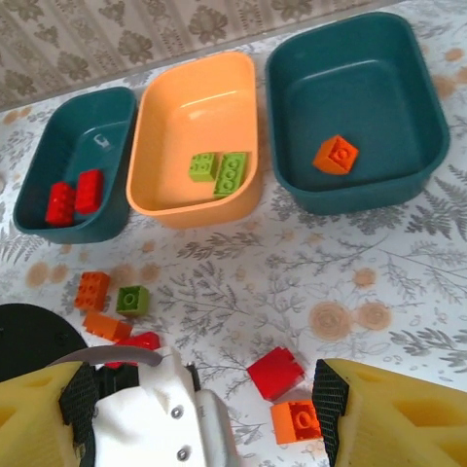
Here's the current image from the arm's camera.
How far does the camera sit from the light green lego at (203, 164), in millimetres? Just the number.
491
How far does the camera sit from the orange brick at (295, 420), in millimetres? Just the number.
322
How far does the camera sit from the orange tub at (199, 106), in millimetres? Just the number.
571
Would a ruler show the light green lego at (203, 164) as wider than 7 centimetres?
No
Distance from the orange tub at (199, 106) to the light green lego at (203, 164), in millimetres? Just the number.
130
